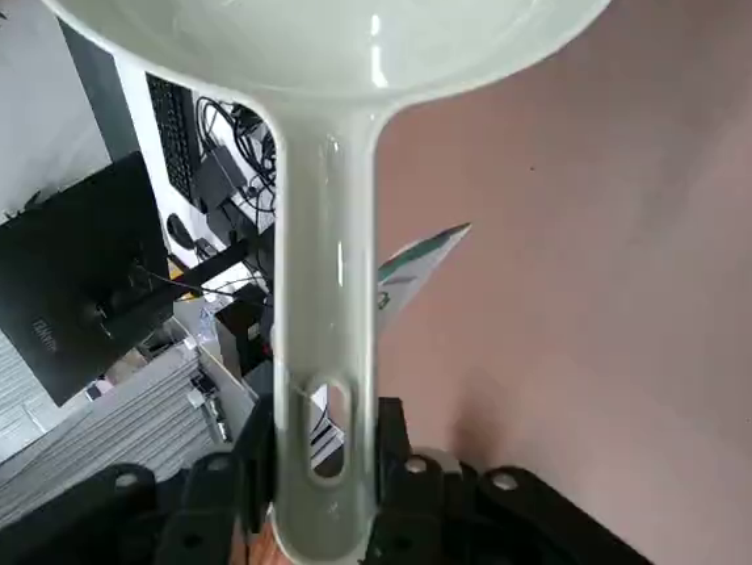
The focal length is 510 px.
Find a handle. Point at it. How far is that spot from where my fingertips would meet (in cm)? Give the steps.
Where the fingertips would meet: pixel (332, 422), depth ≈ 15.6 cm
Handle: pixel (326, 272), depth ≈ 14.9 cm
Forward = object depth − fingertip depth = 14.9 − 15.6 = -0.7 cm
Right of the fingertips ≈ -0.1 cm
Down from the fingertips ≈ -4.6 cm
Total distance = √(forward² + right² + down²) = √((-0.7)² + (-0.1)² + (-4.6)²) = 4.7 cm
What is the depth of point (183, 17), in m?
0.189
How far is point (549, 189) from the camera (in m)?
0.498
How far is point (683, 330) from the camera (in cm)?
47.1
